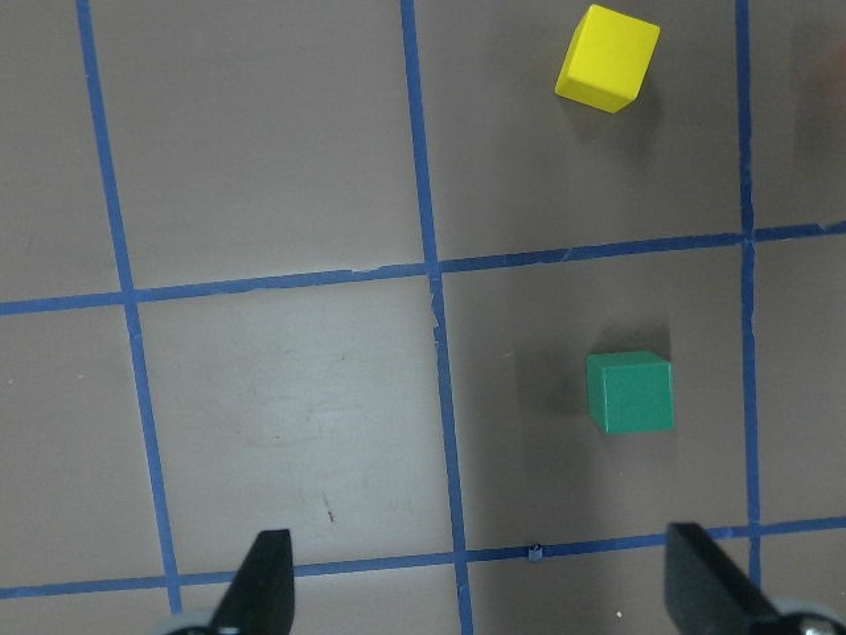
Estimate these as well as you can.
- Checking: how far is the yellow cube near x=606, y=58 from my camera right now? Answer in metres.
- 0.405m
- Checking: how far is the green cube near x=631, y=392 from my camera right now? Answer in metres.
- 0.433m
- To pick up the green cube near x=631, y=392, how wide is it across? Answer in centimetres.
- 6.1cm
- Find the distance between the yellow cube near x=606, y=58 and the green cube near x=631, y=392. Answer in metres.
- 0.227m
